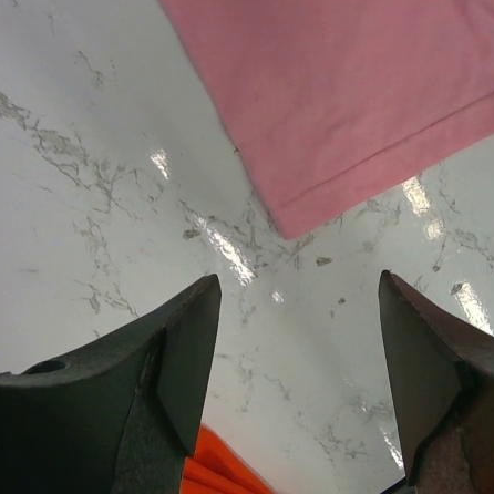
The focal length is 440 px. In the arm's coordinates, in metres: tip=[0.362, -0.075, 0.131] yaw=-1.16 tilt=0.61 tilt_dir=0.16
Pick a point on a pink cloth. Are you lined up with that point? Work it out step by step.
Pink cloth: at (351, 73)
Going straight down, the gripper lands at: (264, 204)
Gap right in the picture ≈ 0.052 m
Gap up in the picture ≈ 0.075 m
Picture right, in the arm's axes = (cos(yaw), sin(yaw)) = (cos(-1.16), sin(-1.16)) = (0.399, -0.917)
Picture up, in the arm's axes = (-sin(yaw), cos(yaw)) = (0.917, 0.399)
Move = gap right × picture right + gap up × picture up = 0.052 × (0.399, -0.917) + 0.075 × (0.917, 0.399) = (0.090, -0.018) m
New position = tip + move = (0.362, -0.075) + (0.090, -0.018) = (0.452, -0.093) m
Distance to move = √(0.090² + (-0.018)²) = 0.092 m
Lined up (within 0.02 m)? 0.092 ≥ 0.02, so no
